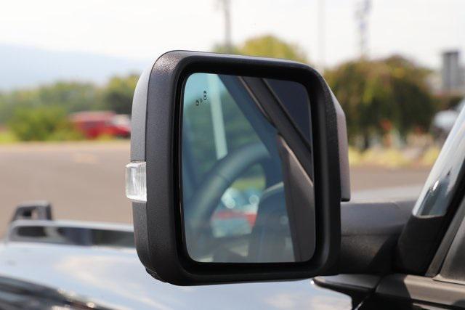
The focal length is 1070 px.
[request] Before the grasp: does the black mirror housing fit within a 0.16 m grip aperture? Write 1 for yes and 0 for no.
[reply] 0
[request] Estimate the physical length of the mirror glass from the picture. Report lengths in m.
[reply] 0.207 m
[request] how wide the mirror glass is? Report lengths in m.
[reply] 0.145 m
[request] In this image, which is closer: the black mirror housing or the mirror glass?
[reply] The black mirror housing
